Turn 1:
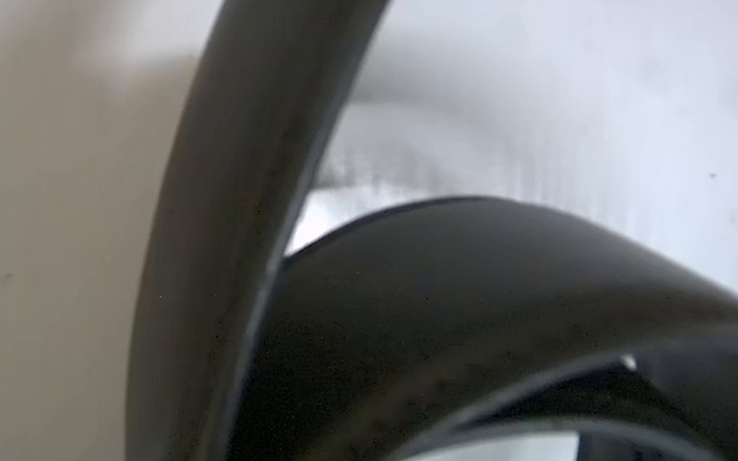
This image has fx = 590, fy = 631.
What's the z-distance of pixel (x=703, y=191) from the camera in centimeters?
16.1 centimetres
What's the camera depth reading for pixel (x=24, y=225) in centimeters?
8.7 centimetres
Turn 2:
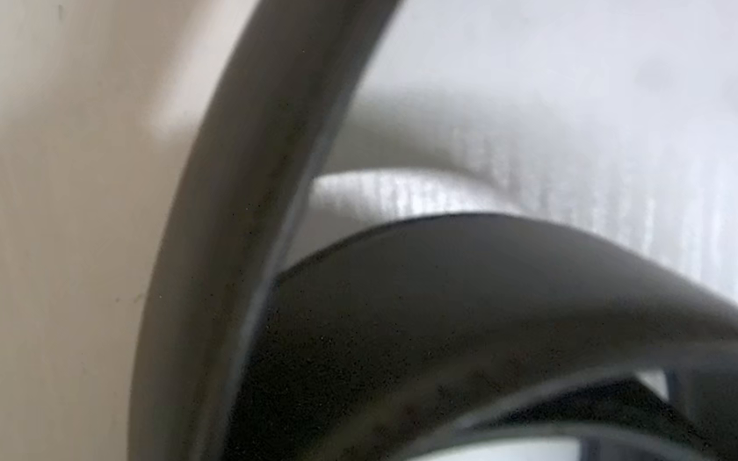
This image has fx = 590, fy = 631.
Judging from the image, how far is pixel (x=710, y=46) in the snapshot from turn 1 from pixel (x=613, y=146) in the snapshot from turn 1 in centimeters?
2.7 centimetres
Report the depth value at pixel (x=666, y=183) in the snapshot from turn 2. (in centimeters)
12.1 centimetres
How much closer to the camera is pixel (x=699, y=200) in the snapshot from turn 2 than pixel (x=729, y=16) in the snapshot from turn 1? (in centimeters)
2.4 centimetres
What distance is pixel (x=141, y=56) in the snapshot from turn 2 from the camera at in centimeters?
8.1 centimetres
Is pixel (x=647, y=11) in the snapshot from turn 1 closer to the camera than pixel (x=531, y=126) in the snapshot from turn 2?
no
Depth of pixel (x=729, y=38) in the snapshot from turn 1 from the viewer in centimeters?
15.1 centimetres
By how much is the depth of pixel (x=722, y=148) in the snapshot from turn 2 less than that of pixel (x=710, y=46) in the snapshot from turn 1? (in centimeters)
2.6 centimetres
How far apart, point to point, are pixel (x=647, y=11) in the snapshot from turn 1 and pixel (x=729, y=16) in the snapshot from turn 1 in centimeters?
2.1 centimetres
